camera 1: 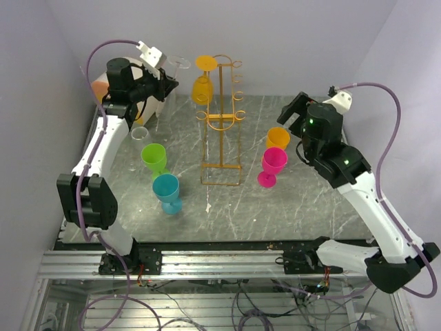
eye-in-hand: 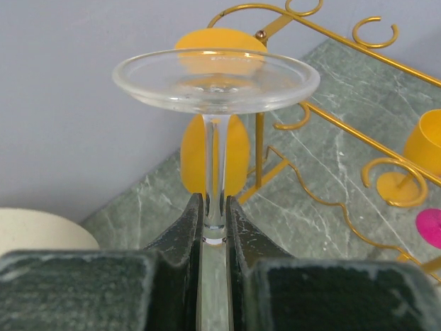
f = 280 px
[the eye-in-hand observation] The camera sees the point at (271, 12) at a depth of 55.2 cm.
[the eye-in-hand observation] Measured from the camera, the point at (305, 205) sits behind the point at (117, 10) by 16.7 cm.
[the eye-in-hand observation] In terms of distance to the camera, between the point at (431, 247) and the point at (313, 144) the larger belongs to the point at (313, 144).
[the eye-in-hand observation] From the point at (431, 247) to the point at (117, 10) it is 58.9 cm.
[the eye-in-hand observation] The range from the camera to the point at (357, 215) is 49.1 cm.
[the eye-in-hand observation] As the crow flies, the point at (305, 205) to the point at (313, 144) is 14.5 cm.
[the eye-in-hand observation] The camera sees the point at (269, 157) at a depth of 57.5 cm.
